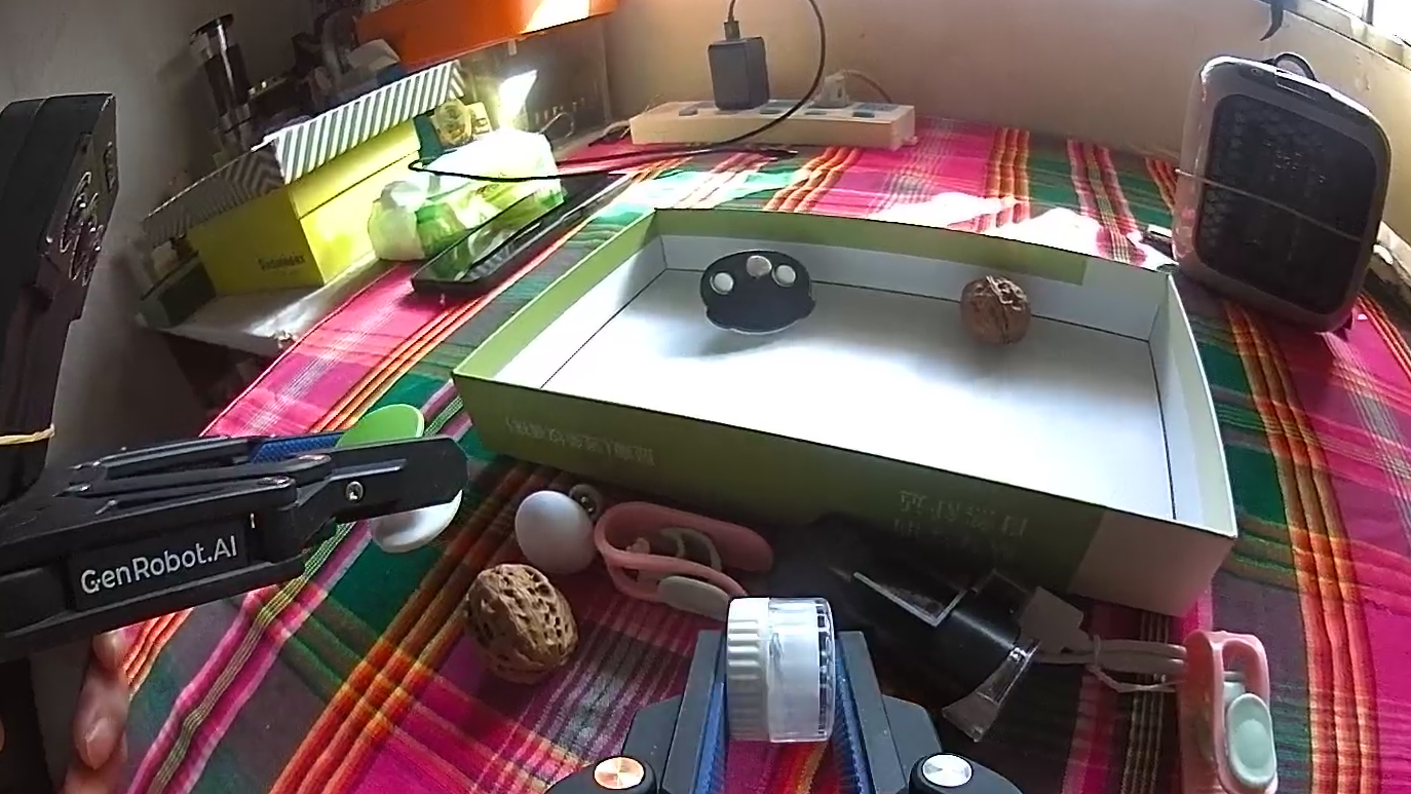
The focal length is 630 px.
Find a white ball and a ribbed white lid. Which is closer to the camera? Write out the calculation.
White ball: at (555, 530), depth ≈ 16.7 cm
Ribbed white lid: at (778, 672), depth ≈ 10.3 cm
Comparison: 10.3 < 16.7
Answer: ribbed white lid
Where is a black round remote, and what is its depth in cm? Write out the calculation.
Location: (758, 292)
Edge pixels: (702, 298), (811, 286)
Size in the image = √((811 - 702)² + (298 - 286)²) = 110 px
Physical size ≈ 4.6 cm
Depth = focal length × physical size / size in the image = 630 × 4.6 / 110 = 26.3 cm
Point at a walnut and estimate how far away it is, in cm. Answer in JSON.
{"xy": [996, 309], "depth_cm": 22.6}
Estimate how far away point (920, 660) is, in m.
0.134
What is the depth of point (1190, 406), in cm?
17.4
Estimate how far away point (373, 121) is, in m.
0.359
